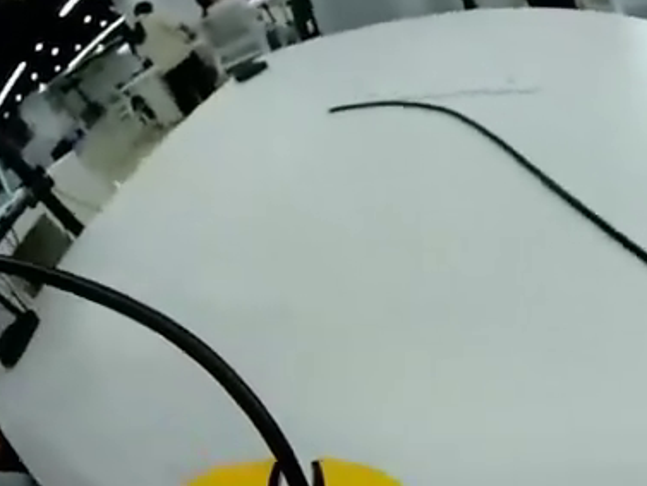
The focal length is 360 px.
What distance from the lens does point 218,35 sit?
2.698m

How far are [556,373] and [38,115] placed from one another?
6344 mm

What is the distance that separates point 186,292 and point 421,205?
0.229 meters

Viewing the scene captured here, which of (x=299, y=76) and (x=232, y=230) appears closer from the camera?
(x=232, y=230)

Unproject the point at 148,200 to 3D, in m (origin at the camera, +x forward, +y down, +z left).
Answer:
(0.541, -0.076, 0.281)

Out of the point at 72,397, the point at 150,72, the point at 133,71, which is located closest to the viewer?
the point at 72,397

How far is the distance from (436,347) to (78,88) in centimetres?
629.0

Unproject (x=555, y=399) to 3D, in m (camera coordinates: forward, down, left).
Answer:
(0.154, 0.078, -0.129)

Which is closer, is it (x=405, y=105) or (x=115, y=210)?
(x=405, y=105)

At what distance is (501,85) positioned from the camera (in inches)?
16.47

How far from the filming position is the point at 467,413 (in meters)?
0.169

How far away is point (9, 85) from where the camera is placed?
12.290 ft

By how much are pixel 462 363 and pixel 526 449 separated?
6.4cm

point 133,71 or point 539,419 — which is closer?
point 539,419

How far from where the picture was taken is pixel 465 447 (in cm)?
15.6

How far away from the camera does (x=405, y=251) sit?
10.60 inches

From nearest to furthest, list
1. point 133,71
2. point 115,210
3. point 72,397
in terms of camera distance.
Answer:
point 72,397, point 115,210, point 133,71

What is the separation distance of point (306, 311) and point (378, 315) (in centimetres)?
5.5

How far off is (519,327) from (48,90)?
6.439 meters

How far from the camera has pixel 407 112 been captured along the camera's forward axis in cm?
43.4

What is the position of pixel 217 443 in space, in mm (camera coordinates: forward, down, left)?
(201, 129, 67)

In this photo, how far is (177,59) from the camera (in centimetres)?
301.0

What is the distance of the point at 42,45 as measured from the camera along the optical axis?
388.9cm
